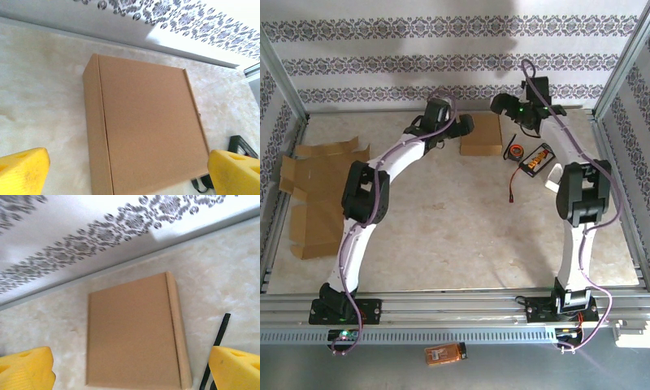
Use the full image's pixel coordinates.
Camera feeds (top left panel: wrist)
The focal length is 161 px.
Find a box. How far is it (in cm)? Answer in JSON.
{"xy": [146, 130], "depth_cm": 17.8}
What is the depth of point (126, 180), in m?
0.148
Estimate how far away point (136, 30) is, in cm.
28.6
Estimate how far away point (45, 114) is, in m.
0.182
